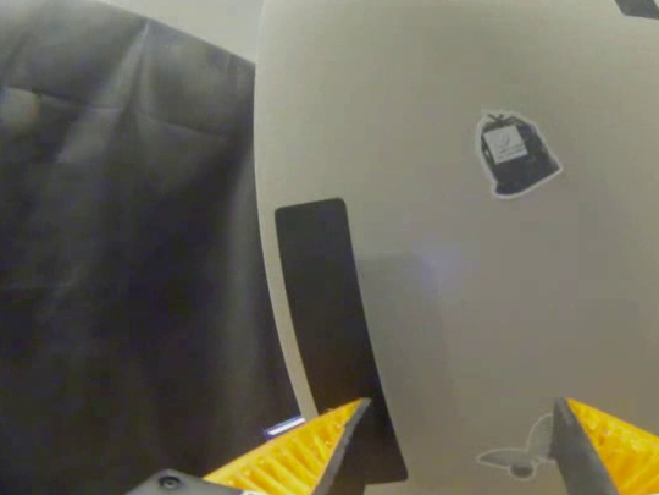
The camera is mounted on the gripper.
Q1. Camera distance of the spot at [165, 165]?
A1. 75.7 centimeters.

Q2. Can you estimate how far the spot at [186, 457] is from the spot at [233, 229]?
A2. 55.3 centimeters.

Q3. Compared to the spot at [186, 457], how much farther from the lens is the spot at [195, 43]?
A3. 19.3 centimeters.

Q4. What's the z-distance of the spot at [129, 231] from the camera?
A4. 68.0 centimeters.

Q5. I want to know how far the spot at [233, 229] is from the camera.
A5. 87.5 centimeters.

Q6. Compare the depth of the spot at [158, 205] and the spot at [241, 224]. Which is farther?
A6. The spot at [241, 224].

